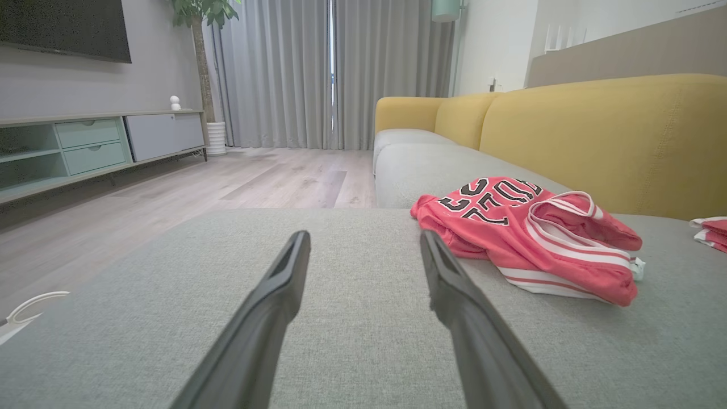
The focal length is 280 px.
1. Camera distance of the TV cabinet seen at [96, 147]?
1.65m.
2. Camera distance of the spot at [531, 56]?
1.70m.
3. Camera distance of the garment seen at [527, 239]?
0.29m.
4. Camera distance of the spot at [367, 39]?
3.43m.
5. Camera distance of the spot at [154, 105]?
2.54m.
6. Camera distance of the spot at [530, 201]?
0.35m.
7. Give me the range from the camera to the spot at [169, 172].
2.35m.
